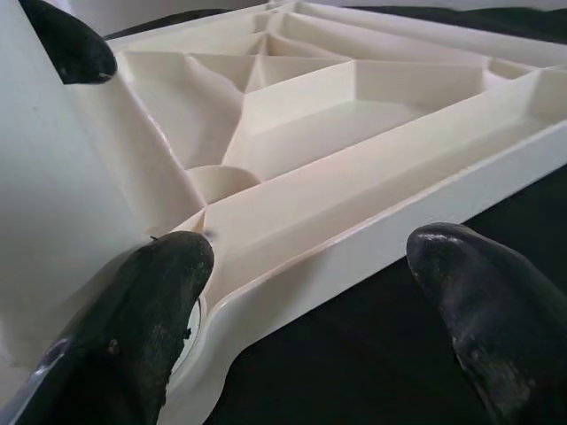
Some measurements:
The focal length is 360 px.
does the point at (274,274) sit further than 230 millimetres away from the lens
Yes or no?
No
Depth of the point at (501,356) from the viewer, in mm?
About 65 millimetres
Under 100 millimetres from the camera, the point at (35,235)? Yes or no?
Yes
